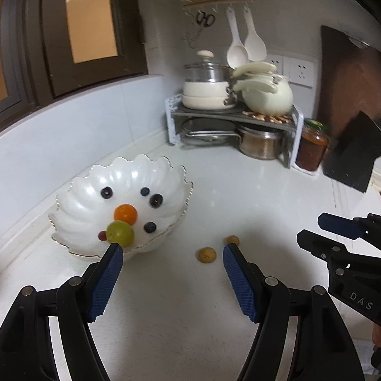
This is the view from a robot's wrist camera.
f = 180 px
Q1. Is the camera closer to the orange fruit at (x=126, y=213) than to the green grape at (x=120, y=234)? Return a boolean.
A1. False

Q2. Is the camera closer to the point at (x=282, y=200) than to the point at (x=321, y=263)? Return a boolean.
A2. False

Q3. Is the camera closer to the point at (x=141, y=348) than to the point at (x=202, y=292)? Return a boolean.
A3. True

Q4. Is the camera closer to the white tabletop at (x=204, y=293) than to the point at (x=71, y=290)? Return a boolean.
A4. False

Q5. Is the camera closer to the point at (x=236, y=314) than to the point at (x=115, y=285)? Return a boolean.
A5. True

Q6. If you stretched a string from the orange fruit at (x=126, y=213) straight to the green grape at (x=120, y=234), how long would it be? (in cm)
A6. 5.4

